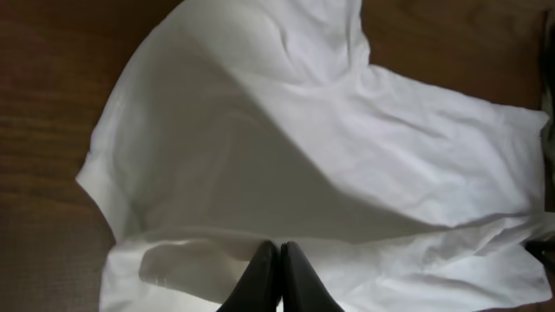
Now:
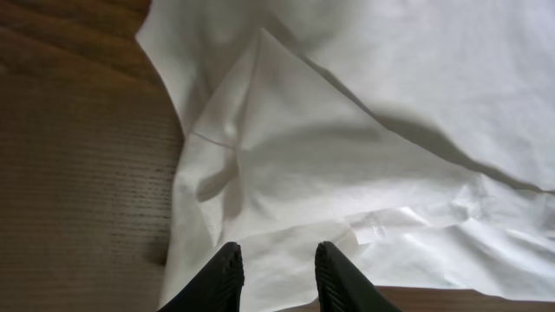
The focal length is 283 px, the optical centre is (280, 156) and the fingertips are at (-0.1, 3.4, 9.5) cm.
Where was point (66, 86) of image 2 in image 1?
[19, 219]
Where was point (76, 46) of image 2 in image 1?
[30, 190]
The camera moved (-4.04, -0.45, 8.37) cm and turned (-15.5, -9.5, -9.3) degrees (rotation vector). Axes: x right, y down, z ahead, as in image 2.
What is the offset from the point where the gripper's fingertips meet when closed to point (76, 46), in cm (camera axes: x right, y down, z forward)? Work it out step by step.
In image 1: (30, 190)
Lens distortion: small
Without the rotation = (30, 190) rotated by (15.5, 9.5, 9.3) degrees = (103, 80)
Disparity in y = 80 - 46 = 34 px
Pixels from centre = 80 - 156 = -76 px
Depth = (focal length * move down - pixels from centre * move ahead) / disparity = (283 * (-0.45) - (-76) * 8.37) / 34 = (-127.35 - (-636.12)) / 34 = 508.77 / 34 = 15.0 cm
Right of the camera ~ -11.0 cm
Down from the camera ~ -5.9 cm
From the fingertips = (right, down, depth) - fingertips = (-11.0, -5.9, 15.0) - (-0.1, 3.4, 9.5) = (-10.9, -9.3, 5.5) cm
Between the fingers? no
